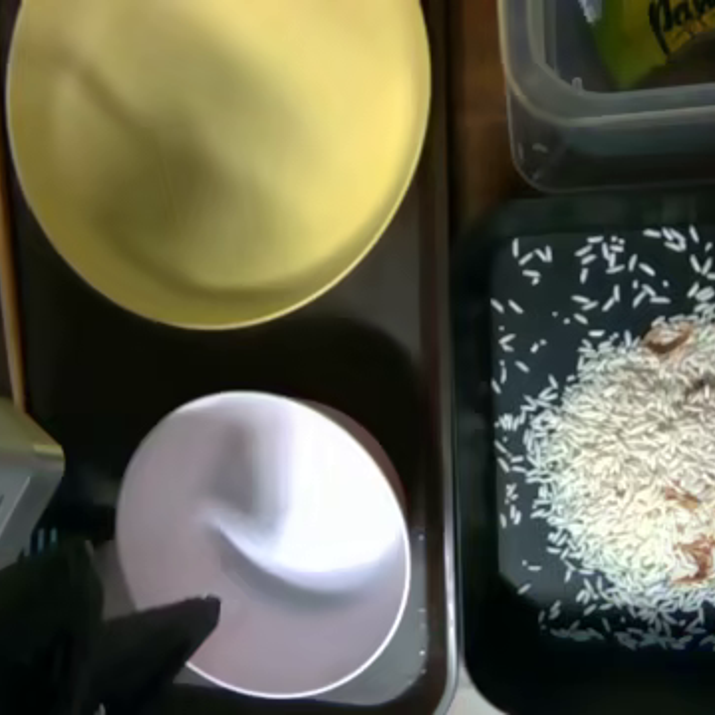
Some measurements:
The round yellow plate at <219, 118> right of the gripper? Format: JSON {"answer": false}
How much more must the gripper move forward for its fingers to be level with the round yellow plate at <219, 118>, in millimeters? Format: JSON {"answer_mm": 220}
